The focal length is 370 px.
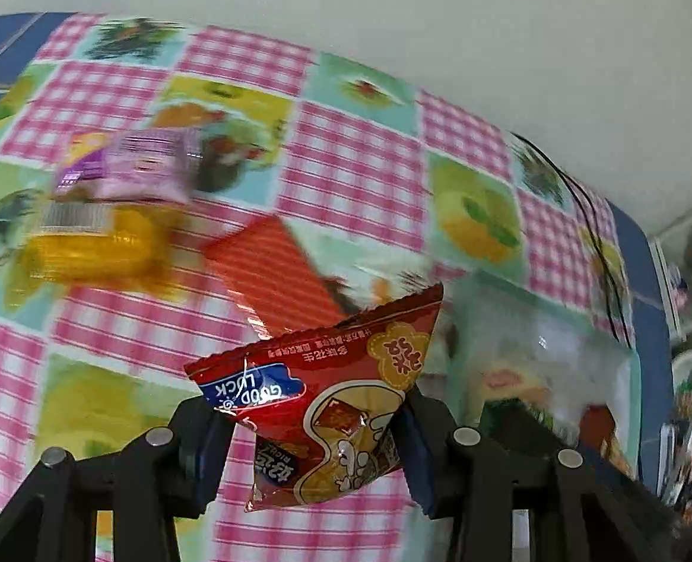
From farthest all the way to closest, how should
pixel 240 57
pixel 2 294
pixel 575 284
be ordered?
pixel 575 284 > pixel 240 57 > pixel 2 294

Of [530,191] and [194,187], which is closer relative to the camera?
[194,187]

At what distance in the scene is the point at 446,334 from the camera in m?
0.259

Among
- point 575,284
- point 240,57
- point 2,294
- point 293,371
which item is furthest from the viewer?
point 575,284

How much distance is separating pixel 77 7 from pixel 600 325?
722 millimetres

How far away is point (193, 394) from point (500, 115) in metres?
0.440

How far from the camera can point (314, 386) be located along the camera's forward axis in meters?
0.084

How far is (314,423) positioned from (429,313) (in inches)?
1.62

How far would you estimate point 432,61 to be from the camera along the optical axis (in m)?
0.341

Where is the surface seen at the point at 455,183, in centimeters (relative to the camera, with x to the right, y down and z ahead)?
(10.5, -9.1, 32.6)

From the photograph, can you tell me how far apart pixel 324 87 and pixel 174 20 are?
184 millimetres

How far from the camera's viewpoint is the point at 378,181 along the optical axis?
0.291 metres

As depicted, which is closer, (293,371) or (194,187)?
(293,371)

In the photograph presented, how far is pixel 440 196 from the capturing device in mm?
312

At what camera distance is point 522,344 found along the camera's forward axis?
292mm

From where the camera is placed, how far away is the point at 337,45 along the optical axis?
329mm

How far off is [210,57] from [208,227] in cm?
18.3

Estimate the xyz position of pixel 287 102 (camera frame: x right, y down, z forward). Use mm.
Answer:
(-48, -155, 288)

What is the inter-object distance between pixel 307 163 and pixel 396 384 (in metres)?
0.222

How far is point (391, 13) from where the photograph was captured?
295 millimetres

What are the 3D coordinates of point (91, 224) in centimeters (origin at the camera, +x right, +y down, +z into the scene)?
(-13.6, -3.1, 16.0)

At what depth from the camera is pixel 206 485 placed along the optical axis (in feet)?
0.223
